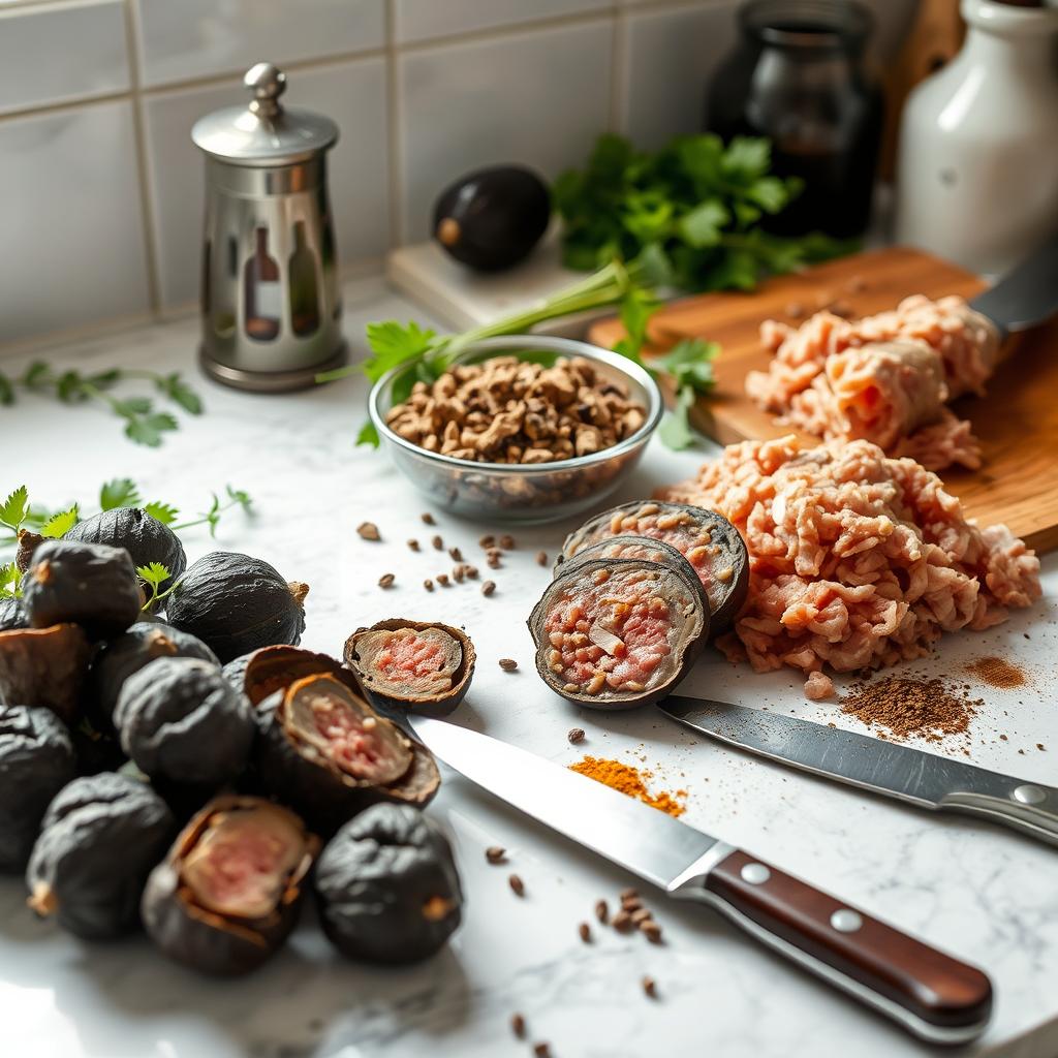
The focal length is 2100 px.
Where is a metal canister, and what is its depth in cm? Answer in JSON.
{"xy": [268, 244], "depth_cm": 89.0}
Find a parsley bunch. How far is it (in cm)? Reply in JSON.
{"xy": [684, 212], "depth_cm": 99.6}
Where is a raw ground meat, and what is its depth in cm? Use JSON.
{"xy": [851, 556], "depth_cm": 77.3}
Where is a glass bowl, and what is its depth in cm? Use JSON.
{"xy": [519, 478], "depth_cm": 81.5}
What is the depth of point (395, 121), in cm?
98.8
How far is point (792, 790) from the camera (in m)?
0.71
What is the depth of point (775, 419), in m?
0.89
